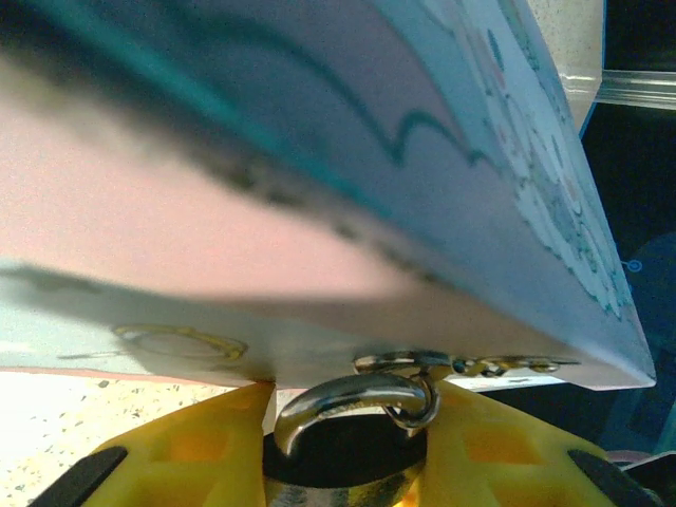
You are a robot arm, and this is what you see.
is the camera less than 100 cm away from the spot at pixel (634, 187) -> Yes
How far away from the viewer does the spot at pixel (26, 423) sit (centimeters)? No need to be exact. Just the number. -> 14
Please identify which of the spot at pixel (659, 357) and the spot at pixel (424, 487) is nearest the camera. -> spot at pixel (424, 487)
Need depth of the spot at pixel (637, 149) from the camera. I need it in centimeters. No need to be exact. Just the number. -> 63
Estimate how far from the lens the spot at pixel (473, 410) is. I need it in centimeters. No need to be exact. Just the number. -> 7
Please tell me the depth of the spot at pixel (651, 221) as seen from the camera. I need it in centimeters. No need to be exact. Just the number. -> 60
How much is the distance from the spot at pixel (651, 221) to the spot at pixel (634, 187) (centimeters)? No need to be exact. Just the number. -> 6
